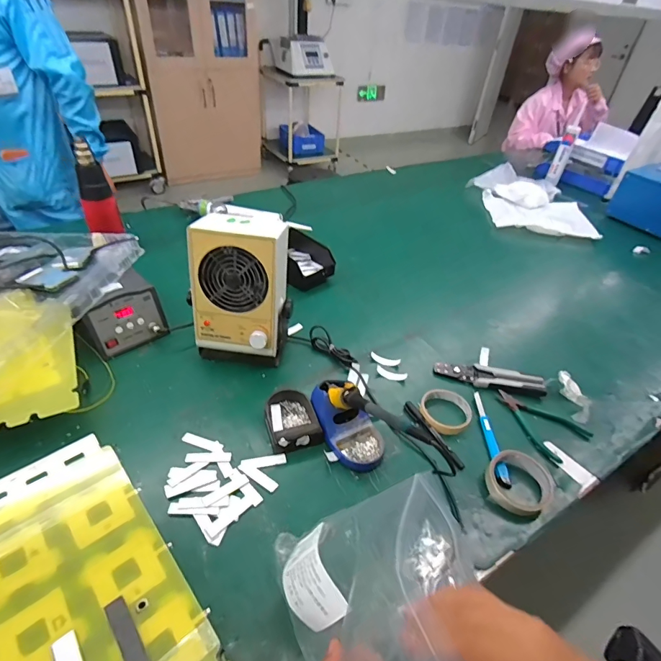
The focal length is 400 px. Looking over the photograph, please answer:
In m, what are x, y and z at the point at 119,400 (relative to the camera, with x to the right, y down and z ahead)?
(-0.348, 0.115, 0.661)

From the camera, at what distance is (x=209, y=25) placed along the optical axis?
230.1cm

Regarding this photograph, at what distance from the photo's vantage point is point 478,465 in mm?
610

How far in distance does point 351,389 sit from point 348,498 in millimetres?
149

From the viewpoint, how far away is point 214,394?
0.676m

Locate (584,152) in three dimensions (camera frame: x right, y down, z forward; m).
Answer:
(0.917, -0.644, 1.452)

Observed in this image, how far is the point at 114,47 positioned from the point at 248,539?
2.482 metres

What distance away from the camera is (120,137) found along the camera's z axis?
7.711 feet

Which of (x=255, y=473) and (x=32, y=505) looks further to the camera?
(x=255, y=473)

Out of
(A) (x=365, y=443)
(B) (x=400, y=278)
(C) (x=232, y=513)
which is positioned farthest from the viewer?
(B) (x=400, y=278)

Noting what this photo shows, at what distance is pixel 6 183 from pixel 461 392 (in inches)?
51.09

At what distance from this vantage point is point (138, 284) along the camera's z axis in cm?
73.8

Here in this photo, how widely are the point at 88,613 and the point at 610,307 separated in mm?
1055

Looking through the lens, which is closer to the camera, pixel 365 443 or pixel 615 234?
pixel 365 443

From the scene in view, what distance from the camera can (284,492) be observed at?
1.816ft

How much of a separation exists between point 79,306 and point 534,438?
77.6 cm

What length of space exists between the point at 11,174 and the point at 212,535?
1160 mm

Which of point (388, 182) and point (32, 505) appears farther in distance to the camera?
point (388, 182)

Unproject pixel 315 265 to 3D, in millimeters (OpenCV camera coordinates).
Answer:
(-37, -155, 957)

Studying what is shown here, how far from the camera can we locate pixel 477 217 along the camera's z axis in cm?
126.4

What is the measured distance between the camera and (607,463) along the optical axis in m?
0.622

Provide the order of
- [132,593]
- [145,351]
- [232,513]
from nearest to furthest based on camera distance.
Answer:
1. [132,593]
2. [232,513]
3. [145,351]

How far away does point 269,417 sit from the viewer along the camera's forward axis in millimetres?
629
